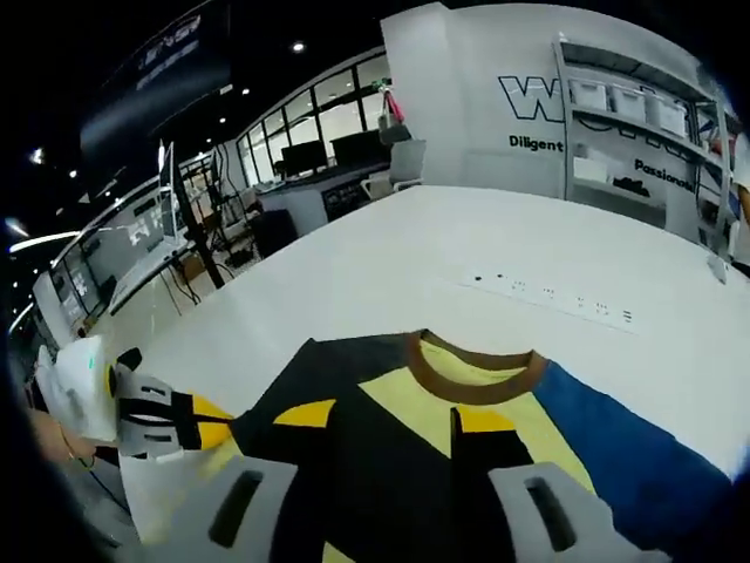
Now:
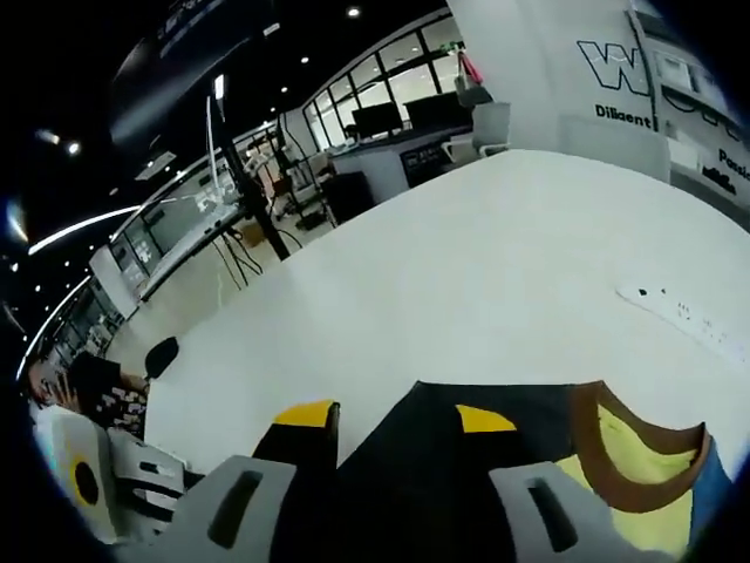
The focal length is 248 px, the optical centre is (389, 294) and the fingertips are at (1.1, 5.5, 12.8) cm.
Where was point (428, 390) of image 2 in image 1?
[319, 345]
